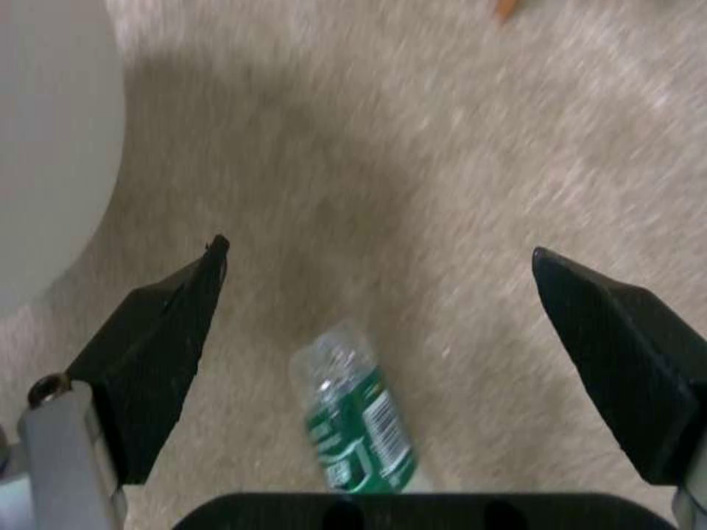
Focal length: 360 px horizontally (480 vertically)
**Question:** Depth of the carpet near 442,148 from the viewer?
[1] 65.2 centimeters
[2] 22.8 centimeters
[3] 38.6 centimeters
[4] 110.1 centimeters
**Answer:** 2

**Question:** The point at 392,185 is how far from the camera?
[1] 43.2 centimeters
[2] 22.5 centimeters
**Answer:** 2

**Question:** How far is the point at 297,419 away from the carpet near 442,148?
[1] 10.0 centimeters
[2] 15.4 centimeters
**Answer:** 2

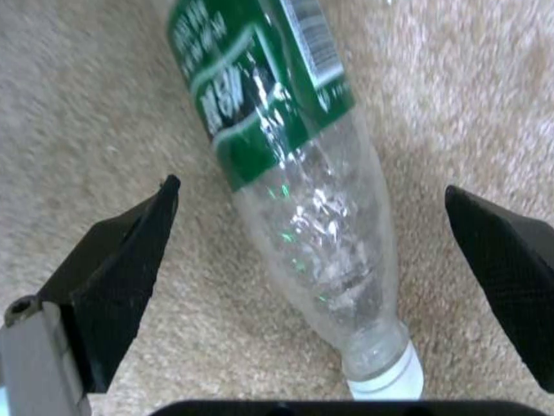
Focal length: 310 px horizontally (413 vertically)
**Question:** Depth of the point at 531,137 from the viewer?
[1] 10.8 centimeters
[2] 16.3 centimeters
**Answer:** 2

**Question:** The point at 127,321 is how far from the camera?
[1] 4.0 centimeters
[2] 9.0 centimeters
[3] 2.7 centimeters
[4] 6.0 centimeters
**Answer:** 2

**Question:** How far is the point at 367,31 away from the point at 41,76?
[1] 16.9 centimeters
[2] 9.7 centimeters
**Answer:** 1

